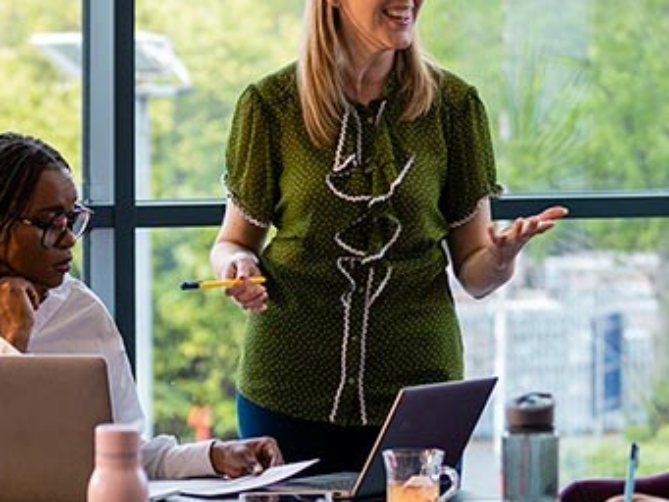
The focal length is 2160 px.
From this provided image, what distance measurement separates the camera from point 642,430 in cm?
626

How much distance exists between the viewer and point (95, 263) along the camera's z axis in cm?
556

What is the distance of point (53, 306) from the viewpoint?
3.98 m

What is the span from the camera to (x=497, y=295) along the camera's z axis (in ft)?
20.1

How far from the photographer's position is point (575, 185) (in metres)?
6.12

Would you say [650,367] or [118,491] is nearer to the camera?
[118,491]

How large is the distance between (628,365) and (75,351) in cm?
264

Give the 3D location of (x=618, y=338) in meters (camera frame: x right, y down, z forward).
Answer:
(0.82, 0.25, 6.23)

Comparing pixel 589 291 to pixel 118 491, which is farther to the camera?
pixel 589 291

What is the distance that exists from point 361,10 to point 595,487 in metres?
1.10

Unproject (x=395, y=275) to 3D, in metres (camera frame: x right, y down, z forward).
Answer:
(0.13, 0.05, 4.50)

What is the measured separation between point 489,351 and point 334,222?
1.77 m

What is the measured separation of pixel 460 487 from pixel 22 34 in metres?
2.21

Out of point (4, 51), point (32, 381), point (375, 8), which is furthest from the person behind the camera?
point (4, 51)

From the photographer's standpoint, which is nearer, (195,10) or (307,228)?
(307,228)

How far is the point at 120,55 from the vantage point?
5.43m

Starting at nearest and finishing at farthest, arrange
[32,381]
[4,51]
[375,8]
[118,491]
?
[118,491] → [32,381] → [375,8] → [4,51]

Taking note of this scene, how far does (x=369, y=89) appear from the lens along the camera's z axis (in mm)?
4530

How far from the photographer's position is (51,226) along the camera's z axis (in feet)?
12.7

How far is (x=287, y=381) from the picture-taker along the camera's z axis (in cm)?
452

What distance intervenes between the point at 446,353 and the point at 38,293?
1011 millimetres

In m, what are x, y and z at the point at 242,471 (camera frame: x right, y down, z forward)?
(-0.17, 0.40, 3.91)

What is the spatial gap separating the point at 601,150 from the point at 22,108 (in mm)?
1679
